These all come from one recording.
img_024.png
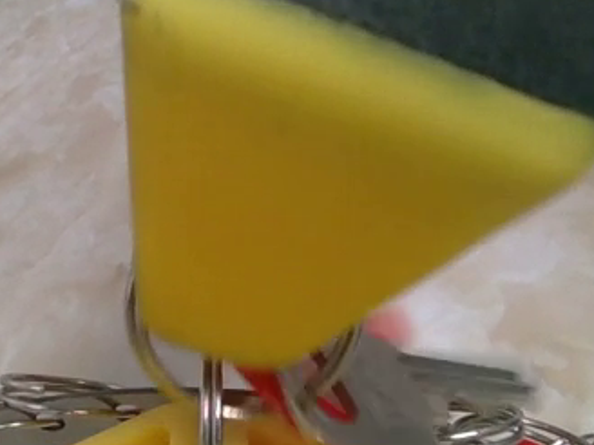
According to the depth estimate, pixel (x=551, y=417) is 9.7 inches from the camera.
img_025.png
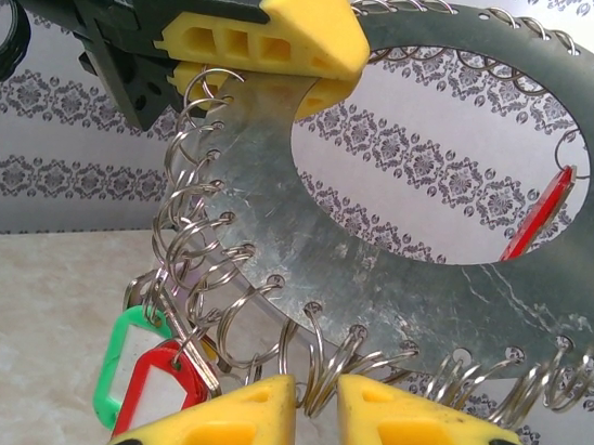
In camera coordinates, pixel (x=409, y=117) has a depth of 24.6 inches.
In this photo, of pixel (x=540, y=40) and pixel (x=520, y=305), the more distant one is pixel (x=540, y=40).
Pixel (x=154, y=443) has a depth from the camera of 2.5 inches.
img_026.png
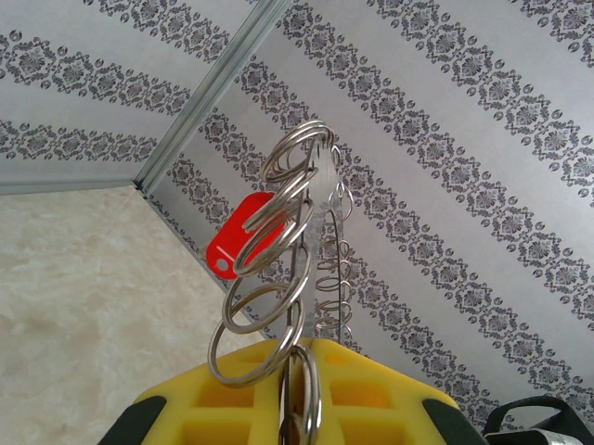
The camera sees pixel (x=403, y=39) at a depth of 24.9 inches.
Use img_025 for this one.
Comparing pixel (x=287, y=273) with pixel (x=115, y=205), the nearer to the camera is pixel (x=287, y=273).
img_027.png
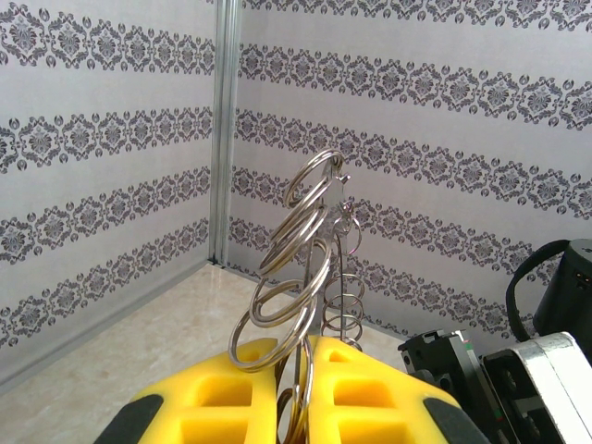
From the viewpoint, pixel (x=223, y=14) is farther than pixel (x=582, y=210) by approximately 6.1 inches.
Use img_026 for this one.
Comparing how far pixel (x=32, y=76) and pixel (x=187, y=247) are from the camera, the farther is pixel (x=187, y=247).
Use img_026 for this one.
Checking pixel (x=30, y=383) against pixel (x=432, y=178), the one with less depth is pixel (x=30, y=383).
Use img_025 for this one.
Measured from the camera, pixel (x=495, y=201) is 21.7 inches away.
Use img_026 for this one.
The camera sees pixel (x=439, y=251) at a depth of 26.1 inches.
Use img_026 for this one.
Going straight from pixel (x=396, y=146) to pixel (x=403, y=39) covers 7.2 inches.
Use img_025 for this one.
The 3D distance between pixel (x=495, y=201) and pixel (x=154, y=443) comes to 22.3 inches.
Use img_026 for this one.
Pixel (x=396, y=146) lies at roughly 26.1 inches from the camera.
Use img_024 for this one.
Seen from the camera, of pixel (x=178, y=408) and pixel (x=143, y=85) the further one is pixel (x=178, y=408).
